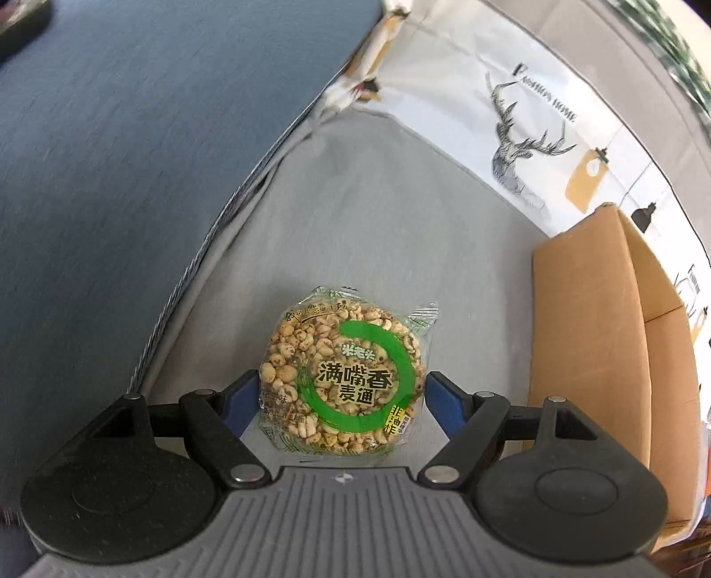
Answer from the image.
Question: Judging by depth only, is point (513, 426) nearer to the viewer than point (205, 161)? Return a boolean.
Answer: true

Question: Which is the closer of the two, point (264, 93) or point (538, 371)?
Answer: point (264, 93)

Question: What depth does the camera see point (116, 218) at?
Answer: 8.3 cm

